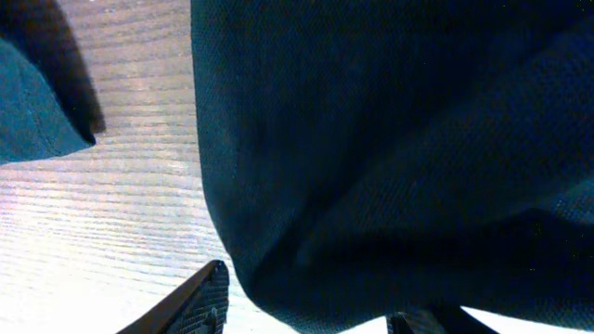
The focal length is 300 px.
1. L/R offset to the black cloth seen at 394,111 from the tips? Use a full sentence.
Measured sideways from the fingers, the position of the black cloth seen at 394,111 is 25 millimeters right.
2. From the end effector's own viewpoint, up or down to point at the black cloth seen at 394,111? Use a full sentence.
Going by the hand-eye camera, the hand must shift toward the black cloth seen at 394,111 up.
